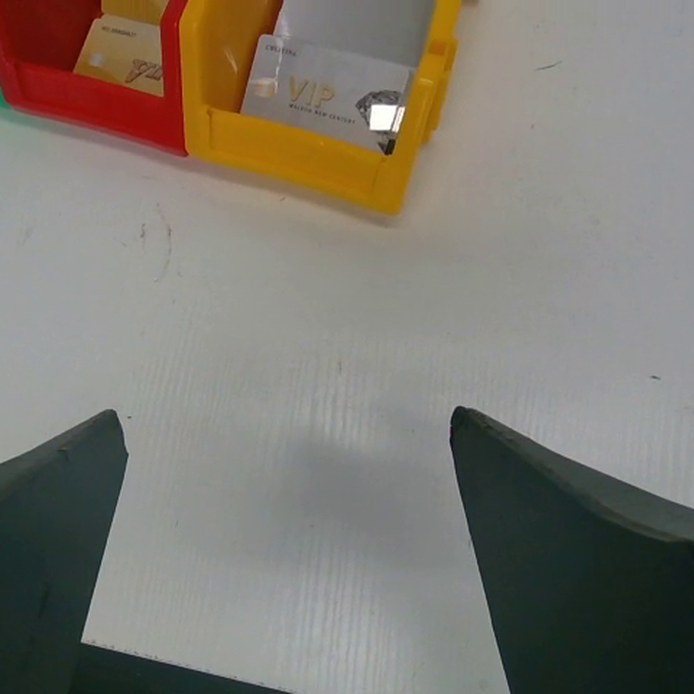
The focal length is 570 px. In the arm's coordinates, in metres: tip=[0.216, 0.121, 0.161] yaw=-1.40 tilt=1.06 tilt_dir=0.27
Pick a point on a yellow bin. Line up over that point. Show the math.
Yellow bin: pixel (220, 29)
Where the gripper would land: (346, 434)
Error right in the image ~ -0.052 m
Error up in the image ~ 0.196 m
Image right, in the arm's axes = (cos(yaw), sin(yaw)) = (cos(-1.40), sin(-1.40)) = (0.170, -0.985)
Image up, in the arm's axes = (-sin(yaw), cos(yaw)) = (0.985, 0.170)
Move = error right * image right + error up * image up = -0.052 * (0.170, -0.985) + 0.196 * (0.985, 0.170) = (0.184, 0.085) m
Target = tip + move = (0.216, 0.121) + (0.184, 0.085) = (0.400, 0.206) m
Distance to move = sqrt(0.184**2 + 0.085**2) = 0.203 m
Lined up before moving (within 0.02 m)? 0.203 >= 0.02, so no
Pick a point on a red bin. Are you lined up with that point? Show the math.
Red bin: pixel (36, 36)
Where the gripper would land: (346, 434)
Error right in the image ~ -0.169 m
Error up in the image ~ 0.227 m
Image right, in the arm's axes = (cos(yaw), sin(yaw)) = (cos(-1.40), sin(-1.40)) = (0.170, -0.985)
Image up, in the arm's axes = (-sin(yaw), cos(yaw)) = (0.985, 0.170)
Move = error right * image right + error up * image up = -0.169 * (0.170, -0.985) + 0.227 * (0.985, 0.170) = (0.195, 0.205) m
Target = tip + move = (0.216, 0.121) + (0.195, 0.205) = (0.411, 0.326) m
Distance to move = sqrt(0.195**2 + 0.205**2) = 0.283 m
Lined up (within 0.02 m)? 0.283 >= 0.02, so no
